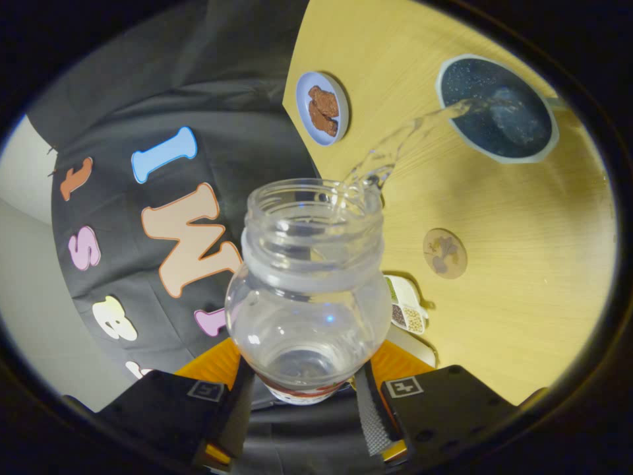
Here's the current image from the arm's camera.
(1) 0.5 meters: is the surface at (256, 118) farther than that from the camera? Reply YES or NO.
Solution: YES
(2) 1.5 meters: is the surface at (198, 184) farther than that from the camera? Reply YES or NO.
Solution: NO
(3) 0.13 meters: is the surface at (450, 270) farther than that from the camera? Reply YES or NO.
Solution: YES
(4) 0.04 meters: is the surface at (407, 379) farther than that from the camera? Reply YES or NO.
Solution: YES
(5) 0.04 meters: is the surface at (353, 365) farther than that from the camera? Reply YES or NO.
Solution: YES
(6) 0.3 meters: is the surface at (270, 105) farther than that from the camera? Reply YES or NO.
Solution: YES
